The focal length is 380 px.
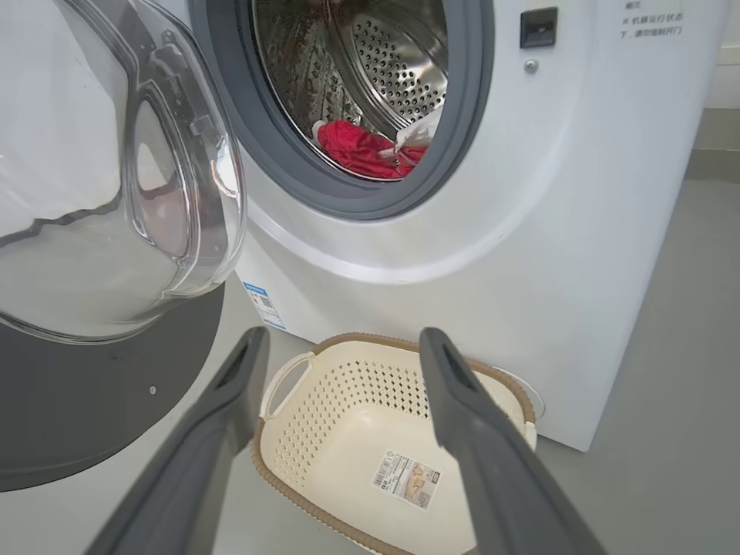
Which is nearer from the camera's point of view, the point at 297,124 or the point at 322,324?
the point at 297,124

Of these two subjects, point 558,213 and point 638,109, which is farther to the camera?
point 558,213

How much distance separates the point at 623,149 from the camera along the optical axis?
0.248 metres

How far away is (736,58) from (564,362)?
2.835 feet

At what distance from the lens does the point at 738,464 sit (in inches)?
17.36

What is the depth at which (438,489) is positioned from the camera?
0.467 meters

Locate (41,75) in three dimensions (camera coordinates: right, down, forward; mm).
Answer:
(-184, -114, 187)

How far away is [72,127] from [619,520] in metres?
0.605

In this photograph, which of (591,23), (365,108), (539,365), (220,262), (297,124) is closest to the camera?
(591,23)

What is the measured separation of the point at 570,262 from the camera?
31.7 centimetres

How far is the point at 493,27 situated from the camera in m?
0.258

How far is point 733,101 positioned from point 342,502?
1.131 meters

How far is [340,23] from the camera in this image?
0.578 metres

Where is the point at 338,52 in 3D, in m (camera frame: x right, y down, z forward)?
(-0.050, -0.355, 0.590)

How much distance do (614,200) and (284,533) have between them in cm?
50.4

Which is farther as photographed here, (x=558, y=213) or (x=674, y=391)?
(x=674, y=391)

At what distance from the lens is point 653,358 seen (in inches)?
22.21

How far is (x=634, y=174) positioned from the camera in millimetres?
253

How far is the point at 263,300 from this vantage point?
2.318 feet

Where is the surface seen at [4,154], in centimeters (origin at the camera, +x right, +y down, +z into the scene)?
(-19.2, -6.5, 17.3)

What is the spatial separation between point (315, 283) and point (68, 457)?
368mm

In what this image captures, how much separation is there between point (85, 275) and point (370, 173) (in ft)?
1.156

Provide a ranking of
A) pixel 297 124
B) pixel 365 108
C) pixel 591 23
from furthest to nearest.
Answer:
pixel 365 108, pixel 297 124, pixel 591 23
